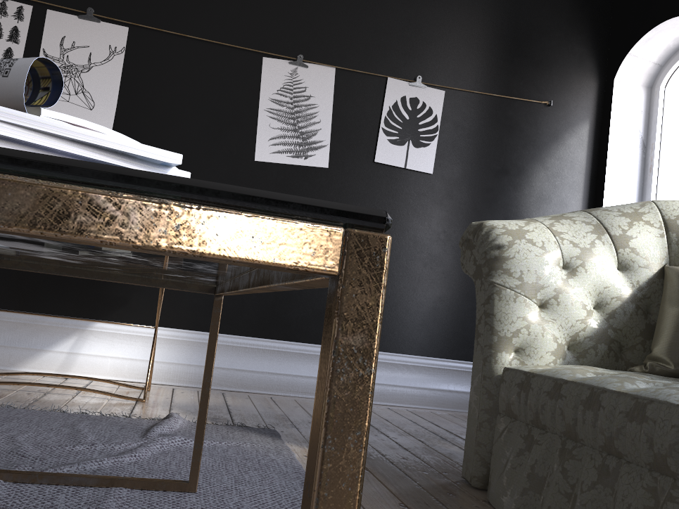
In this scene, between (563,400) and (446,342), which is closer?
(563,400)

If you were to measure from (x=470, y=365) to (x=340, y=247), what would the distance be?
3.95 metres

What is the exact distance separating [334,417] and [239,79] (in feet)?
12.5

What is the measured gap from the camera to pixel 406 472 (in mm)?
2177

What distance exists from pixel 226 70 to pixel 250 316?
1517 mm

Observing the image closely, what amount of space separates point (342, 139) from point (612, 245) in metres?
2.10

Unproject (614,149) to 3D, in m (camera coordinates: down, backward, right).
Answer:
(-0.73, -4.36, 1.91)

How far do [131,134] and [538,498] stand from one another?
3003mm

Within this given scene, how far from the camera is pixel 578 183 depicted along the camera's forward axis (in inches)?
172

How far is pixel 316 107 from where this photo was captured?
13.0 ft

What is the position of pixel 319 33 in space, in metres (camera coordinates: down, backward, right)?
(-1.41, -4.01, -0.13)

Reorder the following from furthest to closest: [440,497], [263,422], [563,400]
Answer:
[263,422]
[440,497]
[563,400]

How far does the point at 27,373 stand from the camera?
3.15 meters

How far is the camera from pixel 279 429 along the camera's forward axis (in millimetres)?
2666

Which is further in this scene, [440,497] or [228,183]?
[228,183]

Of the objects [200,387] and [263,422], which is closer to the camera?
[263,422]

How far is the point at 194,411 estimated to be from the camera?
2.85 metres

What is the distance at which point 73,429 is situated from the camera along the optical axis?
217cm

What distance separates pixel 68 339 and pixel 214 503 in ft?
7.53

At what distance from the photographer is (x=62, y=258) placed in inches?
42.6

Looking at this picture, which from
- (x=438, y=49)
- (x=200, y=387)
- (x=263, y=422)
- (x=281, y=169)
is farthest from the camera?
(x=438, y=49)

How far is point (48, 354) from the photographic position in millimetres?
3467

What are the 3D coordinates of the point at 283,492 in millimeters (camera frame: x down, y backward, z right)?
(667, -1734, -158)
